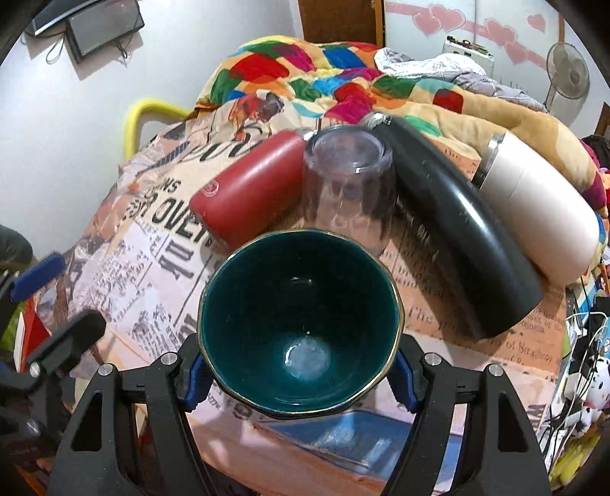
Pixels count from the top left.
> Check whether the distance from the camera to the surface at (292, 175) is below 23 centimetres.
yep
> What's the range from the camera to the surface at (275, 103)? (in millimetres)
400 millimetres
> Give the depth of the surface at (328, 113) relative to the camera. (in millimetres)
422 millimetres
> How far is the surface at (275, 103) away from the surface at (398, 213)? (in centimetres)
36.7 centimetres
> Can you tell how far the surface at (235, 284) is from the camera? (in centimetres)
9.6 centimetres
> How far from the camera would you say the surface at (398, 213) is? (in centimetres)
17.8 centimetres
